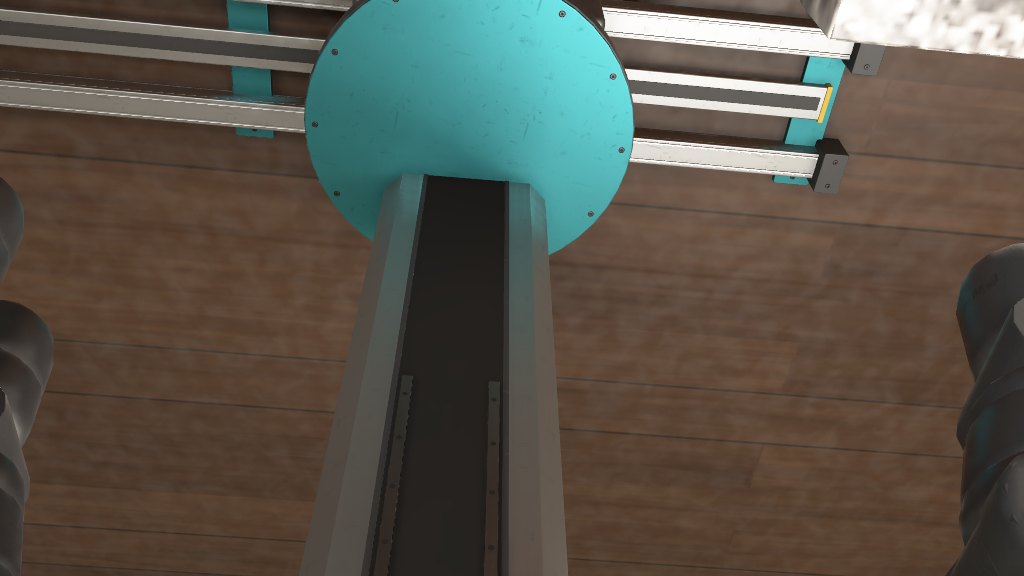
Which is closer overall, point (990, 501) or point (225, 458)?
point (990, 501)

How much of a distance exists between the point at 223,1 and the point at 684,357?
1009 millimetres

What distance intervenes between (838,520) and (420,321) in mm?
1386

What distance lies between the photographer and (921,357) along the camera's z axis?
179.1 centimetres

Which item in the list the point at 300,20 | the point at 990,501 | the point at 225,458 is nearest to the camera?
the point at 990,501

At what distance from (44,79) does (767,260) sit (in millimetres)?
1209

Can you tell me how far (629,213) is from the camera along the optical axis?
5.283 ft

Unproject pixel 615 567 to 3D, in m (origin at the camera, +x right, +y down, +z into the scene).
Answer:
(0.233, 0.628, 2.138)

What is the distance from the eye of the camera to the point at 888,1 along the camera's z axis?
0.35 m

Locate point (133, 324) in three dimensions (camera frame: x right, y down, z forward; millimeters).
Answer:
(-694, 67, 1744)

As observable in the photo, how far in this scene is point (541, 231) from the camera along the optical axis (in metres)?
1.22

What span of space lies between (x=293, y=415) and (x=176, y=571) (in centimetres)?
57.4

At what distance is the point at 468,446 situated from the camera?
2.860 feet

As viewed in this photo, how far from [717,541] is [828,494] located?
261 millimetres

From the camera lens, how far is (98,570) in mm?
2141

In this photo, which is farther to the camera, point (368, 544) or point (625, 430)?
point (625, 430)

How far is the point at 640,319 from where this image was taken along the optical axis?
5.705ft

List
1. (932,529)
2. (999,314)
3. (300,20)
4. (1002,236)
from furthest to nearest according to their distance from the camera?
(932,529) > (1002,236) > (300,20) > (999,314)

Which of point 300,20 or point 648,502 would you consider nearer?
point 300,20

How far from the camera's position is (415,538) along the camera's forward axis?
77.9 centimetres

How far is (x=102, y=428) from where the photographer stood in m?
1.89

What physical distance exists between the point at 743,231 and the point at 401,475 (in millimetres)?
973

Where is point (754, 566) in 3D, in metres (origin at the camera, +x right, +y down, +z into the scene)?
(0.545, 0.626, 2.136)
